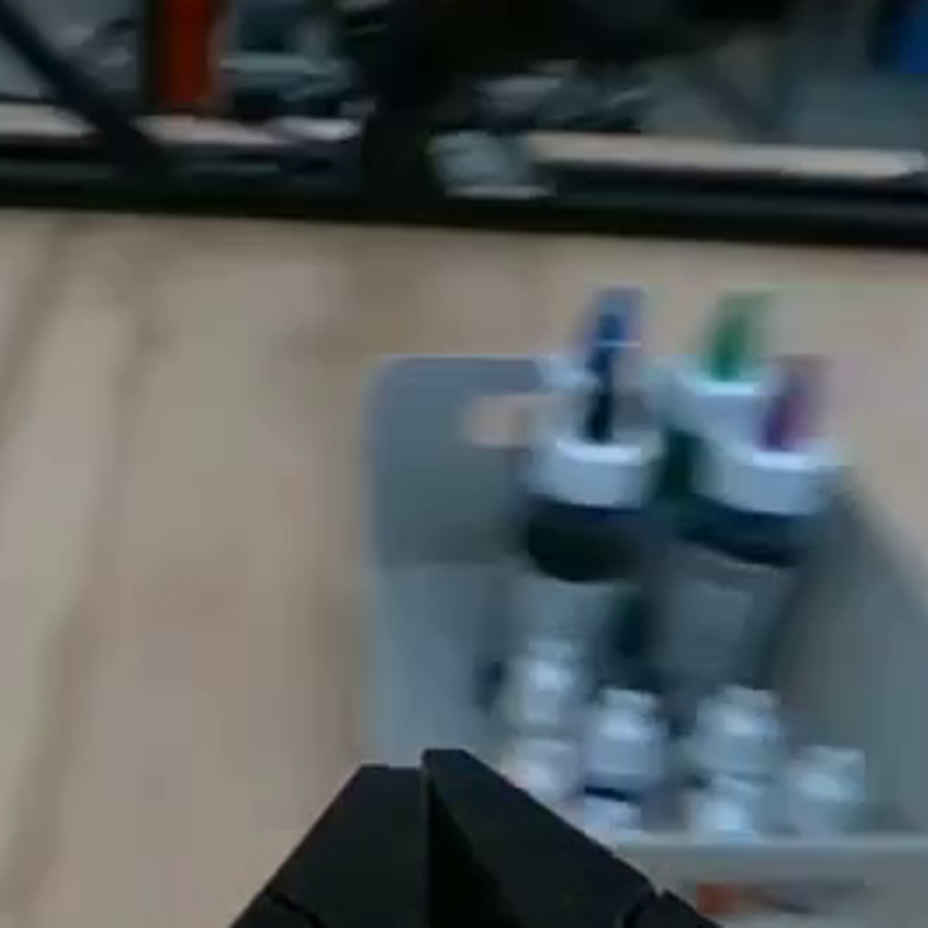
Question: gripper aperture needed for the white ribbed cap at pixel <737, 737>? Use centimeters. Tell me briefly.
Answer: Approximately 2.3 cm.

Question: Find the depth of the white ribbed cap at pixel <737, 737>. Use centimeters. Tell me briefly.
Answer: Looks like 29.3 cm.

